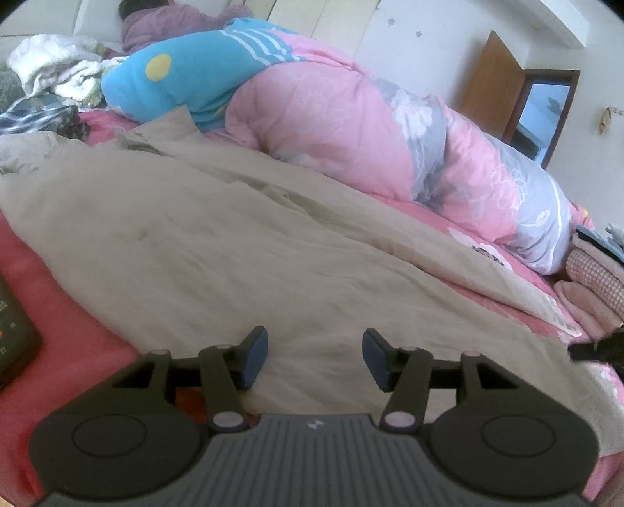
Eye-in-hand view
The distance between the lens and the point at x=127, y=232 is 18 cm.
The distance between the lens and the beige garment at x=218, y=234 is 22 cm.
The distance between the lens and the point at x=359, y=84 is 50 cm.
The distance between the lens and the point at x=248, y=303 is 17 cm.
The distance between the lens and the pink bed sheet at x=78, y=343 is 10 cm.
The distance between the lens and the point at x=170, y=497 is 3 cm.
